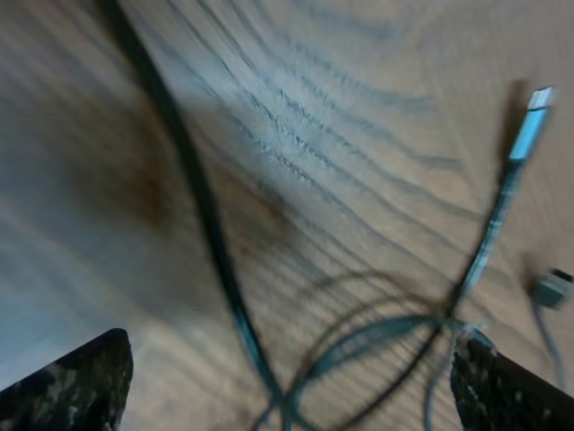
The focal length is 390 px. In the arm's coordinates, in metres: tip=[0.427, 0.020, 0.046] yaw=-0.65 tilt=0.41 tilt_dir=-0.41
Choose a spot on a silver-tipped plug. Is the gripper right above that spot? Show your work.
Silver-tipped plug: pixel (530, 114)
Going straight down, the gripper lands at: (236, 259)
Offset right in the image ≈ 0.134 m
Offset up in the image ≈ 0.049 m
Image right, in the arm's axes = (cos(yaw), sin(yaw)) = (cos(-0.65), sin(-0.65)) = (0.796, -0.605)
Image up, in the arm's axes = (-sin(yaw), cos(yaw)) = (0.605, 0.796)
Move = offset right × image right + offset up × image up = 0.134 × (0.796, -0.605) + 0.049 × (0.605, 0.796) = (0.136, -0.042) m
Target = tip + move = (0.427, 0.020) + (0.136, -0.042) = (0.563, -0.022) m
Length of the move = √(0.136² + (-0.042)²) = 0.142 m
Lined up (within 0.02 m)? 0.142 ≥ 0.02, so no
